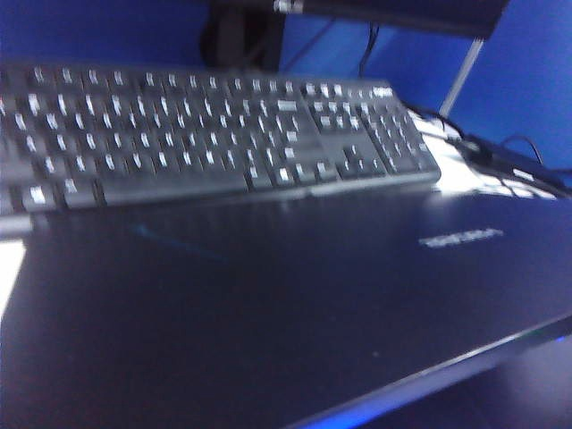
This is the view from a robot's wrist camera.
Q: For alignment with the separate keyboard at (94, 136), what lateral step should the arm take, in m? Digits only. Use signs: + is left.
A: 0.143
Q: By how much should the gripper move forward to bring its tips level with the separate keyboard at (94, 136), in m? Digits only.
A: 0.232
